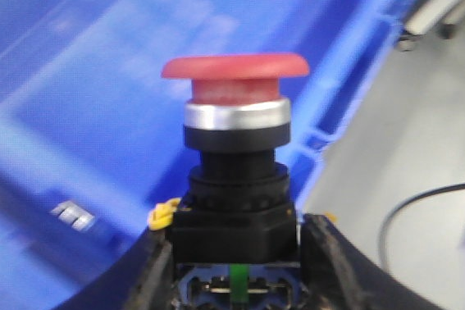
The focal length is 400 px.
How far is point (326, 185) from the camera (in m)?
1.354
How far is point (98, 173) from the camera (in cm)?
39.0
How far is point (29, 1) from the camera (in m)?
0.418
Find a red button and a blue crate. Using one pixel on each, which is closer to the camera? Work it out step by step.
Red button: pixel (230, 79), depth ≈ 9.9 cm
Blue crate: pixel (78, 116), depth ≈ 41.1 cm
Compare the depths: 9.9 < 41.1
Answer: red button
